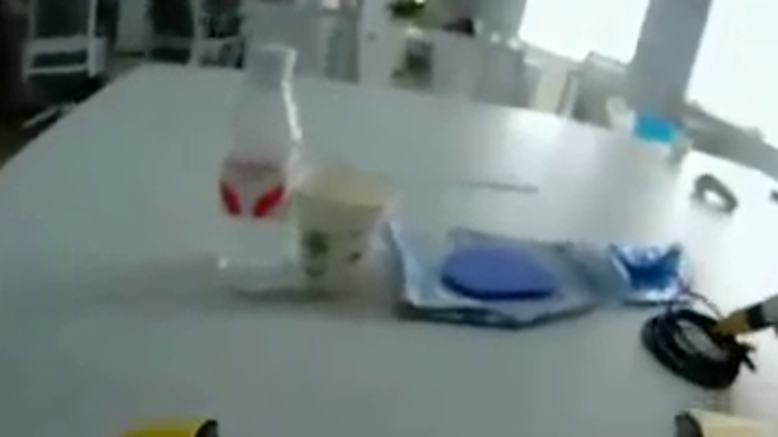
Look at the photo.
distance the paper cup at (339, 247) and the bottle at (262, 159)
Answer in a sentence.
A straight line from the paper cup at (339, 247) to the bottle at (262, 159) would be 8.5 cm long.
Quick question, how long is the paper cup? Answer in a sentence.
In real life, the paper cup is about 9.2 cm long.
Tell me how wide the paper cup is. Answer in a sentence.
In reality, the paper cup is 6.2 cm wide.
